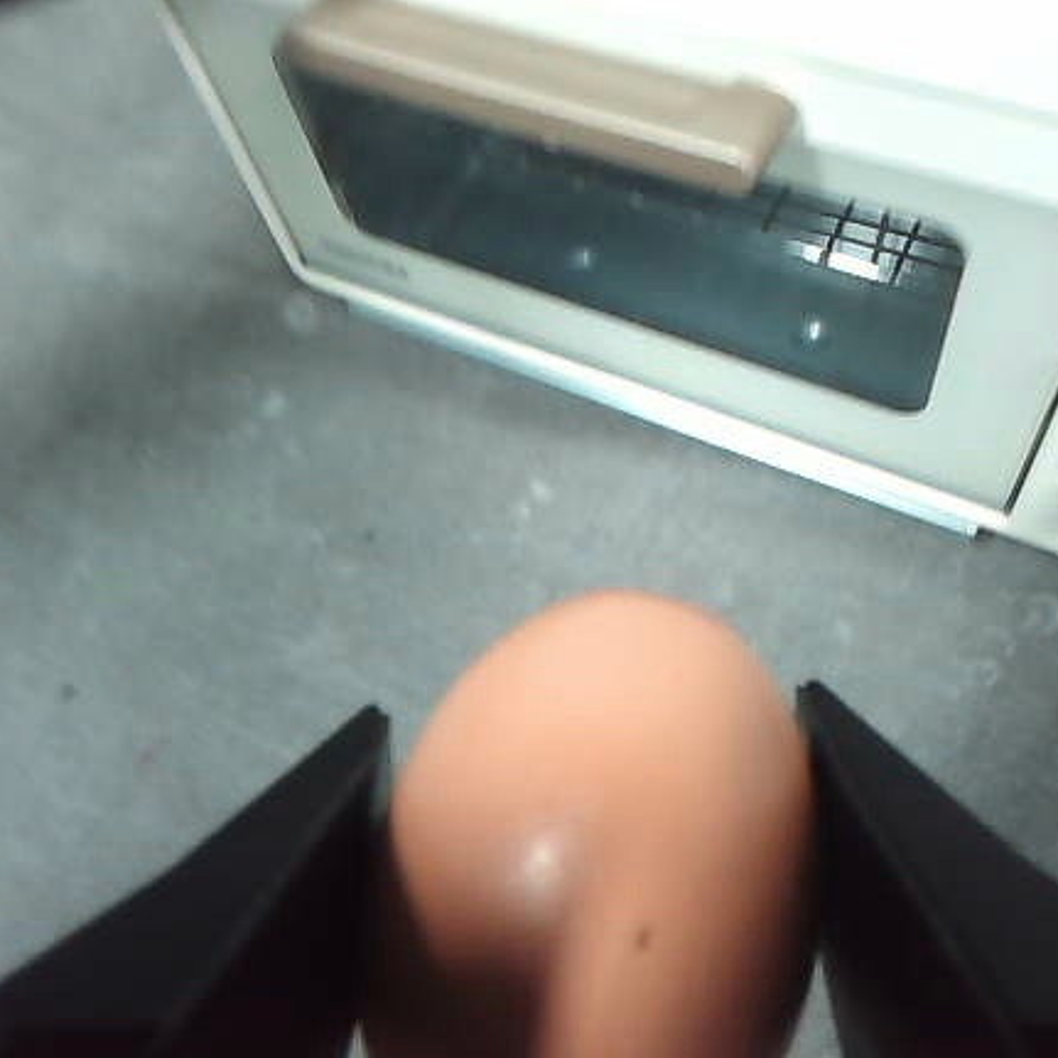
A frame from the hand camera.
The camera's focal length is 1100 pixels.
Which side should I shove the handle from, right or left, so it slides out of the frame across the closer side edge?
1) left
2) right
1) left
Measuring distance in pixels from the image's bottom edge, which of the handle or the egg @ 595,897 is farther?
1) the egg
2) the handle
2) the handle
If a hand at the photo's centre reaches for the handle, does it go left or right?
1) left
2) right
2) right
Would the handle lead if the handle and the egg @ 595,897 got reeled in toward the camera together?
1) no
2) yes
1) no
